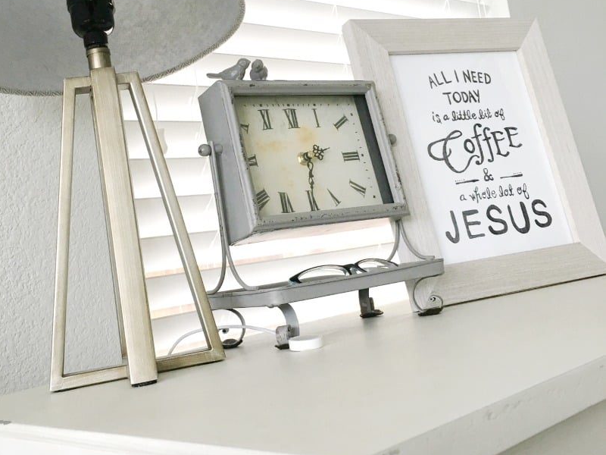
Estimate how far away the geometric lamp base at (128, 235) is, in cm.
66.0
